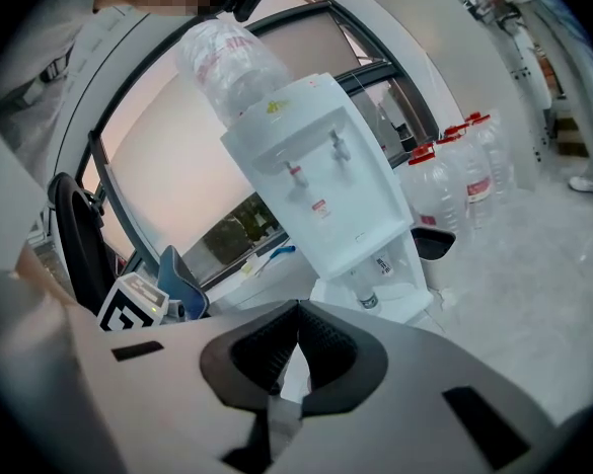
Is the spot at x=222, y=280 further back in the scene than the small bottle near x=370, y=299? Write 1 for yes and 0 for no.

1

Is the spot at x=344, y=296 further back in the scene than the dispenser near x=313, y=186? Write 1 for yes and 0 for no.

1

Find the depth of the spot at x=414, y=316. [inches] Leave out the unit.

18.5

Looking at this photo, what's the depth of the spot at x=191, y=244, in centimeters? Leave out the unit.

115.8

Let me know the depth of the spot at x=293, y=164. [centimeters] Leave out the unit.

28.9

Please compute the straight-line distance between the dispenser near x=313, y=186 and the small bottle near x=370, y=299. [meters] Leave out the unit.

0.431

